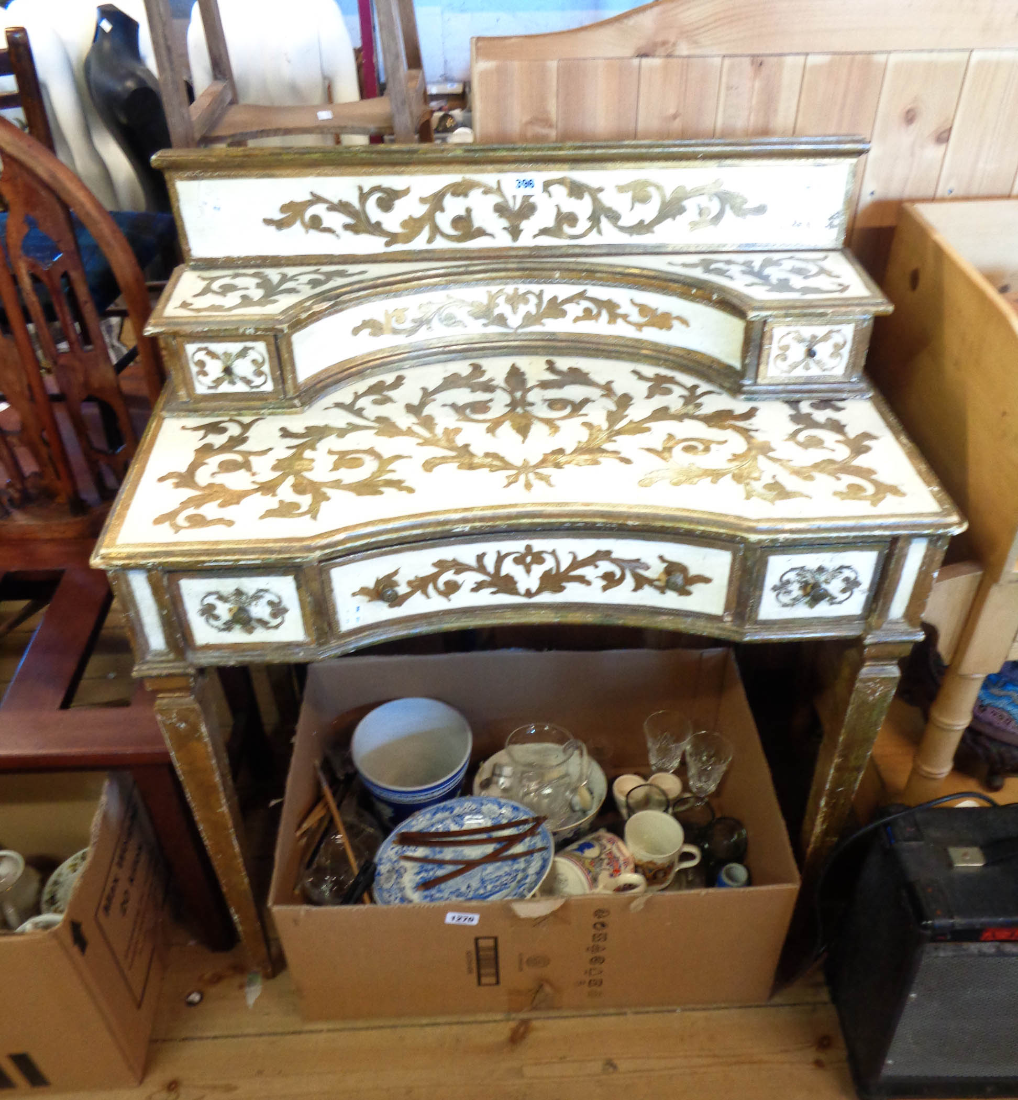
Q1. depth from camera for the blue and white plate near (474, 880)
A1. 1.597 m

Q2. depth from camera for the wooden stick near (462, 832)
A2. 1.626 m

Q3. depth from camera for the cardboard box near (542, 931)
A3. 1.513 m

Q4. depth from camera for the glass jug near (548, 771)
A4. 1.712 m

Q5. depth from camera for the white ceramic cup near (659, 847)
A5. 1.668 m

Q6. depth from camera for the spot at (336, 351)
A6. 1.458 m

